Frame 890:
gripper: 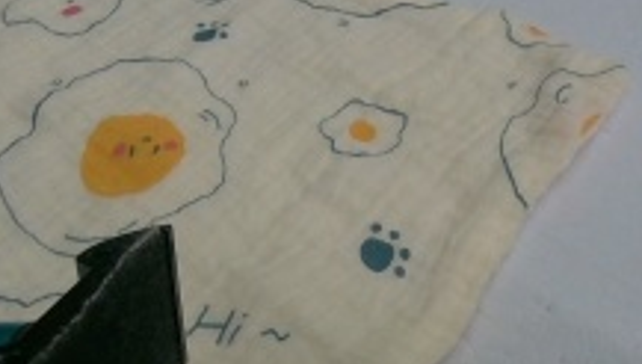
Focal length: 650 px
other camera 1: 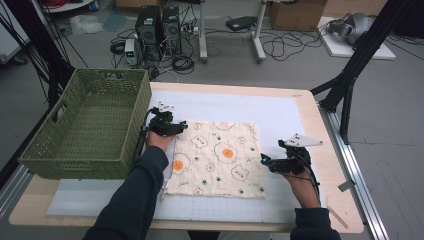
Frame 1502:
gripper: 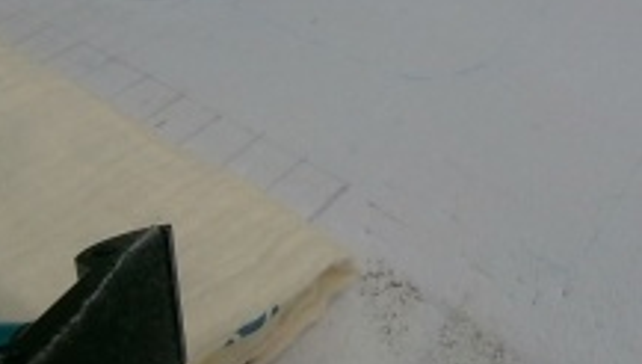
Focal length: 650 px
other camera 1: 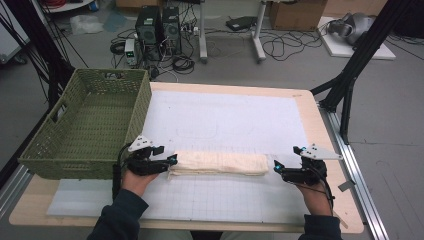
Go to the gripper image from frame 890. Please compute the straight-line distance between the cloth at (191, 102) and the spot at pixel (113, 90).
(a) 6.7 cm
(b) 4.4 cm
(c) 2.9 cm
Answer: (c)
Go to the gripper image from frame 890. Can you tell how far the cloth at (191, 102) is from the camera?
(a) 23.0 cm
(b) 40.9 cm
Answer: (a)
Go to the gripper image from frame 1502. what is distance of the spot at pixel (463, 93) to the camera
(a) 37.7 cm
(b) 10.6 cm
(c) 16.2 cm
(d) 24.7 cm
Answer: (d)
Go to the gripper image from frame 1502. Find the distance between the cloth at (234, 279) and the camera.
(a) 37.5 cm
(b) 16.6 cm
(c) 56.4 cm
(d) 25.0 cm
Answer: (b)
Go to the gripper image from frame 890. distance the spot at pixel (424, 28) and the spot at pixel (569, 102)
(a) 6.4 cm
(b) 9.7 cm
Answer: (a)
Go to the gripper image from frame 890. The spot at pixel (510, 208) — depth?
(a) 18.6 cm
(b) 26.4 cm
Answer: (a)
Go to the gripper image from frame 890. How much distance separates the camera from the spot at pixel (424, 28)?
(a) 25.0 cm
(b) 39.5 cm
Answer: (a)
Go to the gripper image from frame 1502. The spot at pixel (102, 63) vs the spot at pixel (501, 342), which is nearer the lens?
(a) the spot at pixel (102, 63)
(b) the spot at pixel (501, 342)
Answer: (b)
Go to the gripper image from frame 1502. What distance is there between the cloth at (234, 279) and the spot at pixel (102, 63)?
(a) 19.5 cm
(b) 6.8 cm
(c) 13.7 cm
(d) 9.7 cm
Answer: (c)
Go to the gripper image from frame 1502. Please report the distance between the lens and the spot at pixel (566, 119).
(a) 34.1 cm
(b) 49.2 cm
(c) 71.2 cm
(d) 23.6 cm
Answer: (d)
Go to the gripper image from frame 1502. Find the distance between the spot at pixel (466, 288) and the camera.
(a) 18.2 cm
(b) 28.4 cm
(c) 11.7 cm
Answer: (a)
